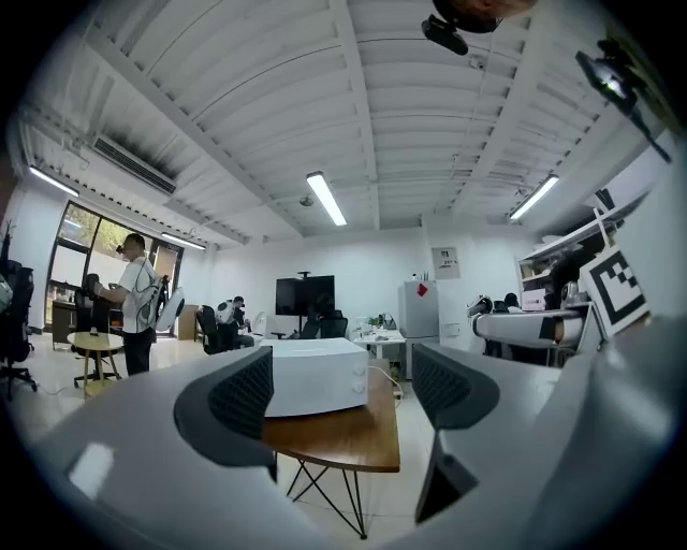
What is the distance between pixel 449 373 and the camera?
0.189ft

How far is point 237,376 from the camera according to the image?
54 mm

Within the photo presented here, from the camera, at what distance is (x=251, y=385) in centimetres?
6.3
